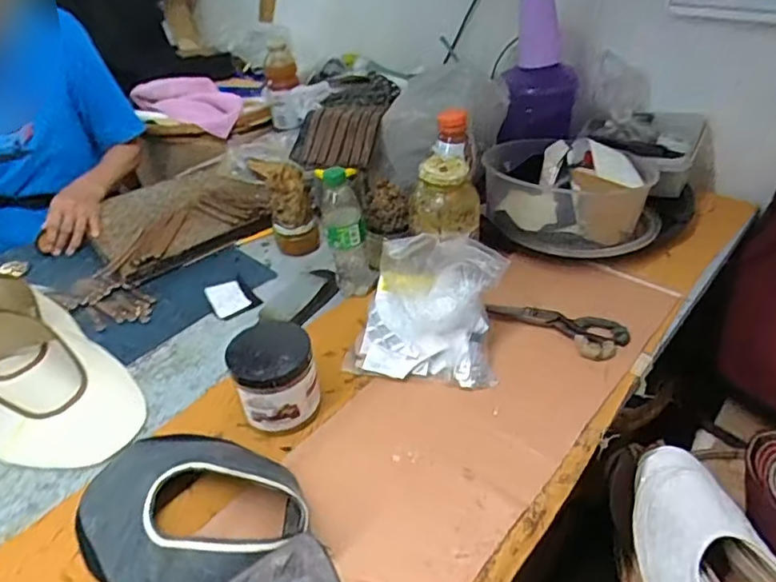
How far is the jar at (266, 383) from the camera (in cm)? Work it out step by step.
Edges: (272, 320), (272, 433)
True size ≈ 12.6 cm
Size in pixels = 433 - 320 = 113 px
Focal length ≈ 600 px
Depth = focal length × true size / size in pixels = 600 × 12.6 / 113 = 66.9 cm
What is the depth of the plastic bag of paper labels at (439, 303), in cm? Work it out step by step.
Edges: (422, 234), (402, 380)
True size ≈ 18.3 cm
Size in pixels = √((422 - 402)² + (380 - 234)²) = 147 px
Depth = focal length × true size / size in pixels = 600 × 18.3 / 147 = 74.7 cm
